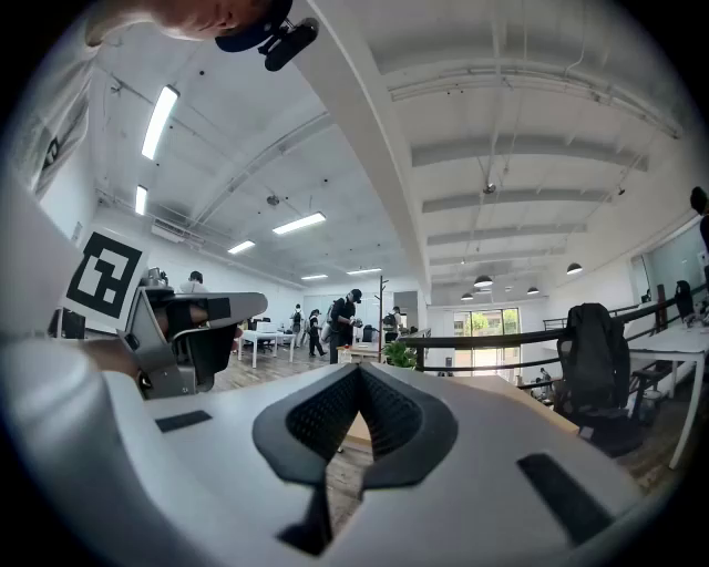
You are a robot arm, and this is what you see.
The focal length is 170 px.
Please report the distance between the lens and pixel (238,318). Measure in meters. Leave out the unit.

0.14

From where the camera is, is pixel (274,363) the more distant one compared to pixel (256,152)? Write 1 for yes and 0 for no.

1

How far into the scene is pixel (480,166), counting from the camera? Measure in meters. Leave out the unit.

2.34

From where this photo was taken, how far away is pixel (484,288)? Measure in meters. Leave out the unit.

6.05

